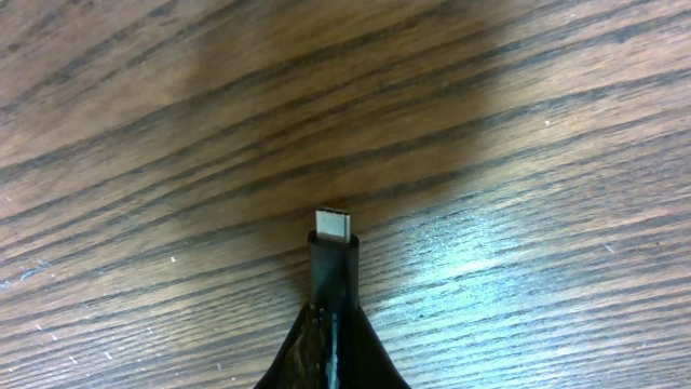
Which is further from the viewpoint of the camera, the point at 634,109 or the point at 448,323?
the point at 448,323

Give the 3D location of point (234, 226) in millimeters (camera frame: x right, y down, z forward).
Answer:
(-26, 8, 86)

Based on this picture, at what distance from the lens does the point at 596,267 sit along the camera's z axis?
0.086 metres

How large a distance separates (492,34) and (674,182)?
0.053m

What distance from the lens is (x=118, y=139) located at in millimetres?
78

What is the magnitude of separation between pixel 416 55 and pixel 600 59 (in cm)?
3.5

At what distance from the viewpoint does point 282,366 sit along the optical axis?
0.062 meters

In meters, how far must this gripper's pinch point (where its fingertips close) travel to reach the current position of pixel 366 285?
0.013

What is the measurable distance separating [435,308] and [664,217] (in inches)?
2.24

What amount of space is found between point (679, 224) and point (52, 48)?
0.142 m

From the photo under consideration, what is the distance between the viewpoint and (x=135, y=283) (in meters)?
0.096

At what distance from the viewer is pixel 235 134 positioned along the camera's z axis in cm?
7.6

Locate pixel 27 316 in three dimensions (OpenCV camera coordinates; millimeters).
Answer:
(-94, 37, 104)

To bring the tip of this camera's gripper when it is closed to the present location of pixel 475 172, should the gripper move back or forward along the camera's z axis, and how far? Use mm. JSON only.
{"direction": "back", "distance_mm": 18}

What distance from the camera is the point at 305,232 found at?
0.282 feet

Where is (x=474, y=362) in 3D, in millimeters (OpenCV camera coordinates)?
(39, 50, 103)

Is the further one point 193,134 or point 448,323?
point 448,323

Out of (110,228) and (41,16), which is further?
(110,228)

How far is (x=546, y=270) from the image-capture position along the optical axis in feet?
0.287

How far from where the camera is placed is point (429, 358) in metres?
0.103

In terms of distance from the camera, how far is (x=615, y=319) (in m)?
0.093

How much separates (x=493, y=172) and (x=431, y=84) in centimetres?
2.4

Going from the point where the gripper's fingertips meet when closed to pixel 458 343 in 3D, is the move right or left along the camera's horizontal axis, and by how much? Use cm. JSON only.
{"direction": "right", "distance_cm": 3.3}

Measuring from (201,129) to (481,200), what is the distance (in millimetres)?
64

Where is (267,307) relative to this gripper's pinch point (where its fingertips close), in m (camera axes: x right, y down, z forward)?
(-0.021, -0.003, 0.002)
